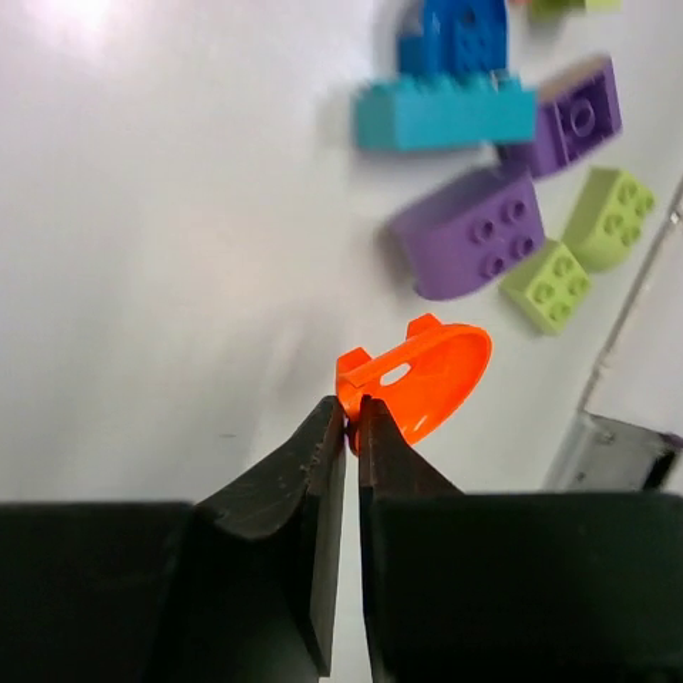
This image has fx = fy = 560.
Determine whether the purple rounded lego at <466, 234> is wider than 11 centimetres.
No.
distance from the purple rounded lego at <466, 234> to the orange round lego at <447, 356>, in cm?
6.5 centimetres.
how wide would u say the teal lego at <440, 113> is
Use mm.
25 millimetres.
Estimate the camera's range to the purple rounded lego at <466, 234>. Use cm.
20.9 centimetres.
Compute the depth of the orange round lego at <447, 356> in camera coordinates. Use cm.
16.3 centimetres.
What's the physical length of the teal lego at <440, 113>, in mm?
70 millimetres.
